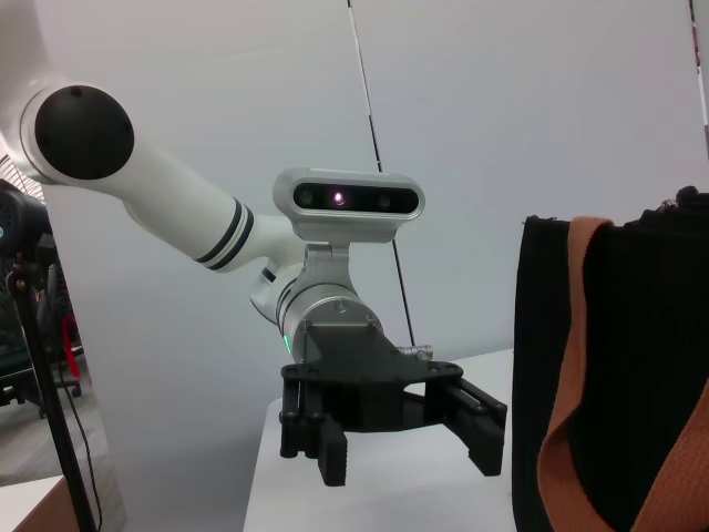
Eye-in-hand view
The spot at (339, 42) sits 795mm from the camera.
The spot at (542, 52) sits 824mm from the camera.
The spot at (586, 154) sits 848mm from the camera.
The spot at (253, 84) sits 794mm from the camera.
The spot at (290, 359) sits 852mm from the camera.
